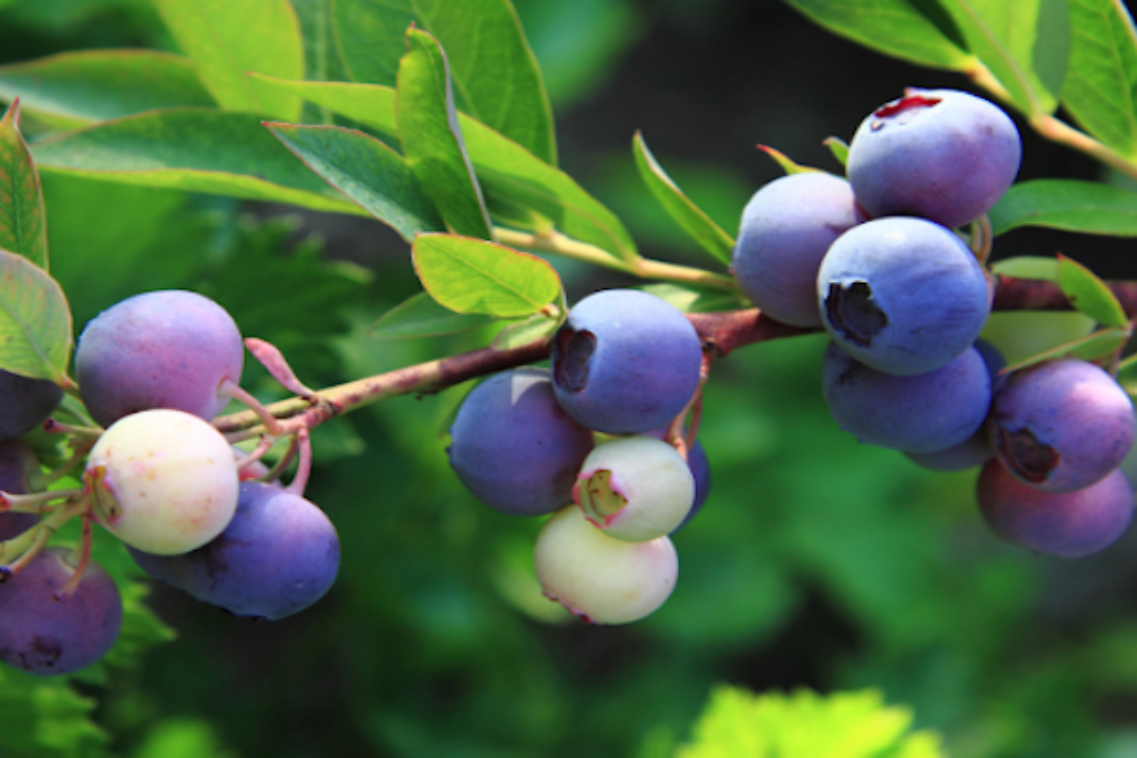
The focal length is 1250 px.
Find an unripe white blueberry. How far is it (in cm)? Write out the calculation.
Position in the image: (163, 482)
Endpoints: (91, 453), (235, 510)
Apparent size = sqrt((235 - 91)^2 + (510 - 453)^2) = 155 px
True size ≈ 1.2 cm
Distance from the camera = focal length * true size / apparent size = 1250 * 1.2 / 155 = 9.7 cm
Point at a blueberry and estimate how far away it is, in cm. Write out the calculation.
Position in the image: (258, 558)
Endpoints: (148, 575), (336, 539)
Apparent size = sqrt((336 - 148)^2 + (575 - 539)^2) = 191 px
True size ≈ 1.6 cm
Distance from the camera = focal length * true size / apparent size = 1250 * 1.6 / 191 = 10.5 cm
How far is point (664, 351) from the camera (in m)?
0.11
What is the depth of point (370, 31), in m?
0.13
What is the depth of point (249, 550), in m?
0.10
